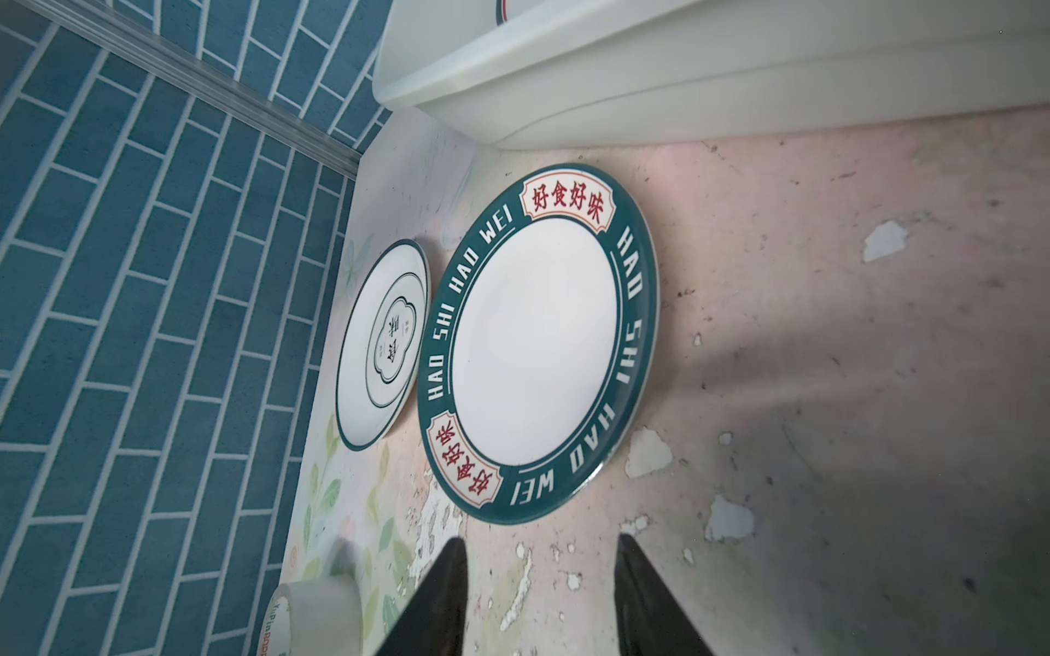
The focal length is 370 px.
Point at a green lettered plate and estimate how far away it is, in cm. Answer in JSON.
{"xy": [541, 320], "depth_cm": 20.7}
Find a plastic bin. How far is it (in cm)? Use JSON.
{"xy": [588, 71], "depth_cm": 13.3}
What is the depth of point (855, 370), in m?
0.11
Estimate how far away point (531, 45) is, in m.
0.12
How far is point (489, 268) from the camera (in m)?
0.25
